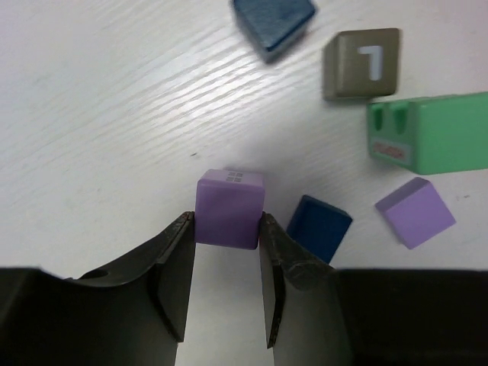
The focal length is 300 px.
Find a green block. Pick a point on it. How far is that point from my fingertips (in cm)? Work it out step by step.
Where the fingertips would meet: at (227, 219), depth ≈ 14.9 cm
Green block: at (436, 135), depth ≈ 11.4 cm
Ahead = object depth − fingertip depth = 11.4 − 14.9 = -3.5 cm
Right of the fingertips ≈ 8.1 cm
Down from the fingertips ≈ -3.6 cm
Total distance = √(ahead² + right² + down²) = √((-3.5)² + 8.1² + (-3.6)²) = 9.5 cm
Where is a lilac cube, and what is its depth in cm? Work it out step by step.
Position in the image: (229, 196)
Edge pixels: (196, 205), (261, 212)
Size in pixels = √((261 − 196)² + (212 − 205)²) = 65 px
Real size ≈ 2.9 cm
Distance from the camera = focal length × real size / size in pixels = 300 × 2.9 / 65 = 13.4 cm
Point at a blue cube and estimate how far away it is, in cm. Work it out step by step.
Position in the image: (319, 225)
Edge pixels: (292, 216), (341, 240)
Size in pixels = √((341 − 292)² + (240 − 216)²) = 55 px
Real size ≈ 3.1 cm
Distance from the camera = focal length × real size / size in pixels = 300 × 3.1 / 55 = 16.9 cm
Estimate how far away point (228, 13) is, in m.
0.162
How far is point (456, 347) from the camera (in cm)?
2.9
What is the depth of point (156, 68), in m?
0.171
